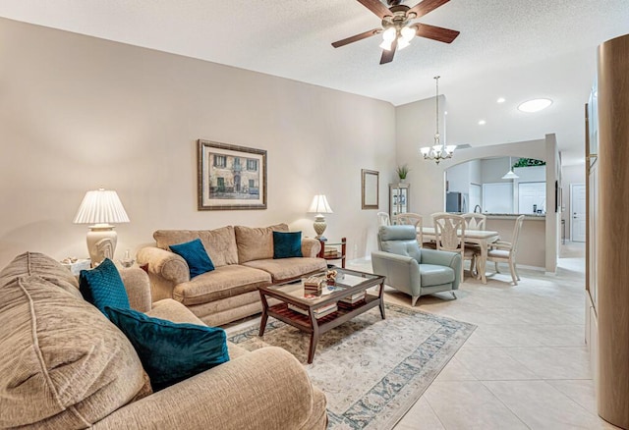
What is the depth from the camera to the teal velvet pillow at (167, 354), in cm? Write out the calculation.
Edges: (104, 309), (229, 360)
Real size across the line of sight ≈ 41.4 cm
Size in pixels = √((229 − 104)² + (360 − 309)²) = 135 px
Focal length ≈ 290 px
Depth = focal length × real size / size in pixels = 290 × 41.4 / 135 = 88.9 cm
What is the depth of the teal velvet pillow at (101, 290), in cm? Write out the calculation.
Edges: (105, 258), (126, 309)
Real size across the line of sight ≈ 28.2 cm
Size in pixels = √((126 − 105)² + (309 − 258)²) = 55 px
Depth = focal length × real size / size in pixels = 290 × 28.2 / 55 = 148.7 cm
